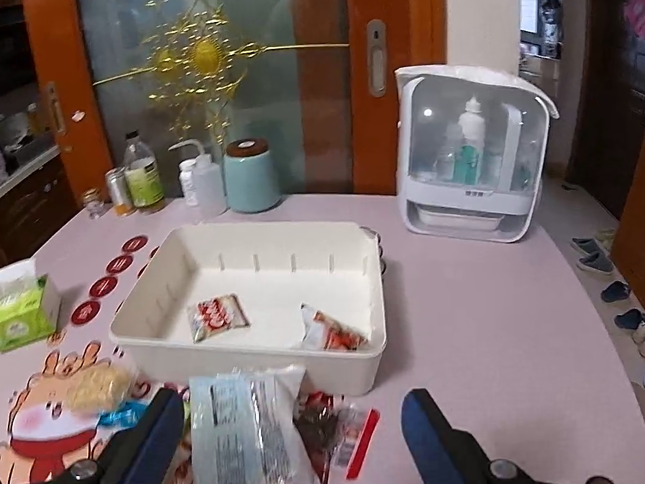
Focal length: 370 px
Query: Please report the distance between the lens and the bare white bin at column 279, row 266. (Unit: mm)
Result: From the viewpoint of this photo, the bare white bin at column 279, row 266 is 590 millimetres away.
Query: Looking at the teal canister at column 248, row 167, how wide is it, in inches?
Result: The width across the teal canister at column 248, row 167 works out to 4.0 inches.
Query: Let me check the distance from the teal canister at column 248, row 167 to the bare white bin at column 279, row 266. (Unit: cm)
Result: The straight-line distance between the teal canister at column 248, row 167 and the bare white bin at column 279, row 266 is 23.6 centimetres.
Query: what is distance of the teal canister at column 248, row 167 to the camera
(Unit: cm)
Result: In camera coordinates, the teal canister at column 248, row 167 has a depth of 69.2 centimetres.
